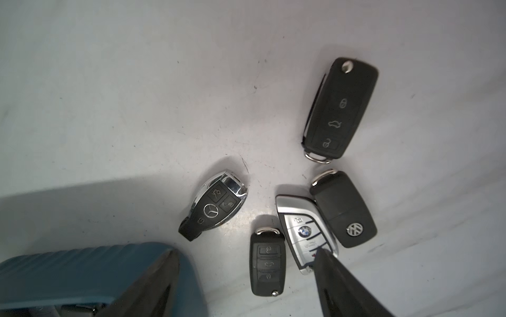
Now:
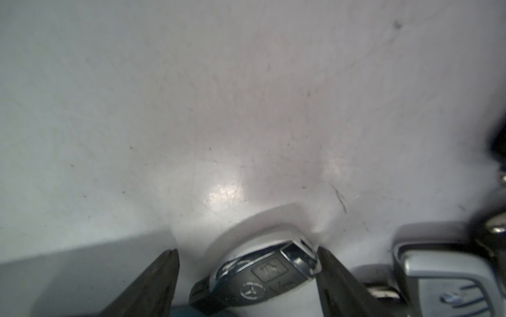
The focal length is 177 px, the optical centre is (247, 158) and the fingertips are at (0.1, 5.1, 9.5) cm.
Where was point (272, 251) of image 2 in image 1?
[217, 180]
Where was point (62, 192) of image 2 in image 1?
[101, 142]
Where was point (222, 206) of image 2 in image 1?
[184, 161]
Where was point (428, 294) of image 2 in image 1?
[291, 227]
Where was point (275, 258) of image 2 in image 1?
[219, 185]
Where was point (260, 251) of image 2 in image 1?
[211, 182]
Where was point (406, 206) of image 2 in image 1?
[277, 173]
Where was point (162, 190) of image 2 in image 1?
[155, 147]
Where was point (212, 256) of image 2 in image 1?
[183, 201]
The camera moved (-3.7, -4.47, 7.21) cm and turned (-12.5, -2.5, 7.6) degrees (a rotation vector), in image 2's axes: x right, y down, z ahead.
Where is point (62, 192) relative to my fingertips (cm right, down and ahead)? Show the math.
Match in image 1: (101, 142)
Lens distortion: small, but non-square pixels can throw off triangulation
Depth by eye ~ 8.1 cm
Right of the camera = (x - centre x) * depth / focal length = (62 - 247) * 8.1 / 177 = -8.5 cm
Down from the camera = (y - centre y) * depth / focal length = (192 - 158) * 8.1 / 177 = 1.6 cm
From the fingertips = (right, down, depth) - fingertips = (-8.5, 1.6, 8.1) - (0.1, 5.1, 9.5) = (-8.6, -3.5, -1.4) cm
If I closed now, would that point be between the fingertips? no
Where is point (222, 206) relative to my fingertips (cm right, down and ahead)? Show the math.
Match in image 1: (184, 161)
Lens distortion: small
Without the rotation = (184, 161) rotated by (12.5, 2.5, -7.6) degrees = (190, 130)
Parallax in y = 130 - 206 = -76 px
Pixels from centre = 130 - 158 = -28 px
Depth = (focal length * move down - pixels from centre * move ahead) / parallax = (177 * (-4.47) - (-28) * 7.21) / (-76) = (-791.19 - (-201.88)) / (-76) = -589.31 / (-76) = 7.8 cm
Right of the camera ~ -1.1 cm
Down from the camera ~ 1.9 cm
From the fingertips = (right, down, depth) - fingertips = (-1.1, 1.9, 7.8) - (0.1, 5.1, 9.5) = (-1.2, -3.2, -1.7) cm
If I closed now, would that point be between the fingertips? no
